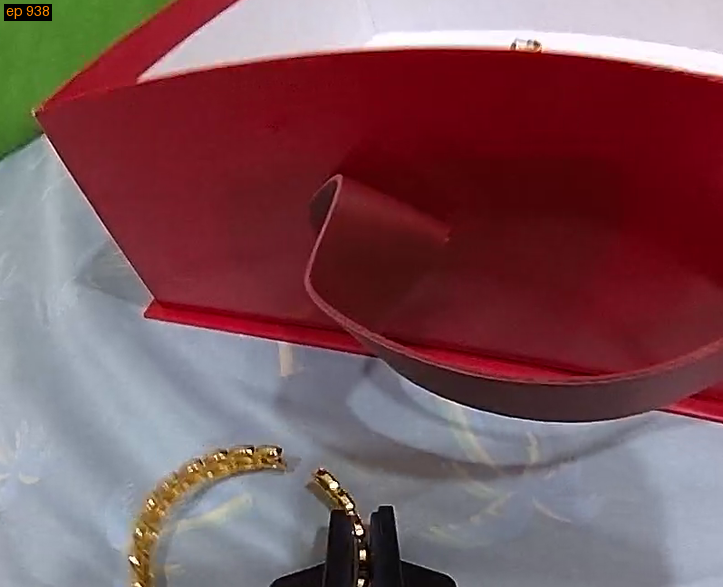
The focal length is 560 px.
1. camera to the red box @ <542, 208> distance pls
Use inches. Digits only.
4.2
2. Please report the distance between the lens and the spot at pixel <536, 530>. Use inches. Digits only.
4.7
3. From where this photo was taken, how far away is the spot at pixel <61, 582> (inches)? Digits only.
5.1
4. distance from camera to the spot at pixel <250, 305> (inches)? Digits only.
7.0
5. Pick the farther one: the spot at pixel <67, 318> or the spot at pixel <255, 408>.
spot at pixel <67, 318>
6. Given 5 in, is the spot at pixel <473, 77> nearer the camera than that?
Yes
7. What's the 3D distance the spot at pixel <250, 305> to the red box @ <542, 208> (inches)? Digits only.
4.0
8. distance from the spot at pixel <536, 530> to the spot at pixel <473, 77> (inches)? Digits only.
3.9
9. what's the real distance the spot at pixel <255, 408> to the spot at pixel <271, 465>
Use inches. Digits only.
0.9
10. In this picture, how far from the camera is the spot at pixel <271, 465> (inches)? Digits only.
5.7
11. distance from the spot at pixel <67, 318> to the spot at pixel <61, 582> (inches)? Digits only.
4.5
